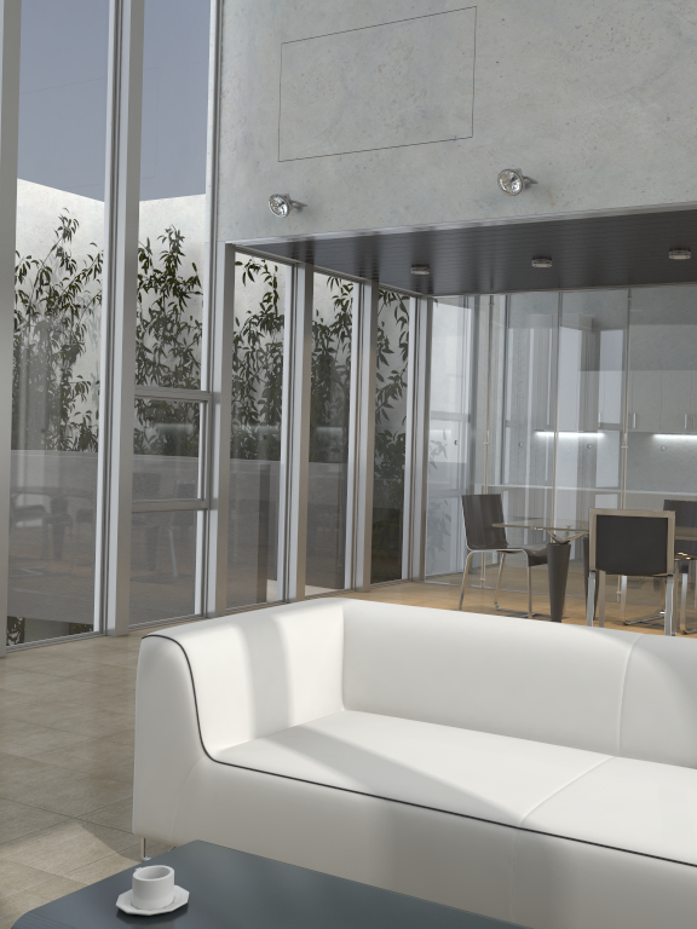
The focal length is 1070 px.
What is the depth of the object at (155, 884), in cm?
205.5
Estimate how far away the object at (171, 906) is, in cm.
204.9
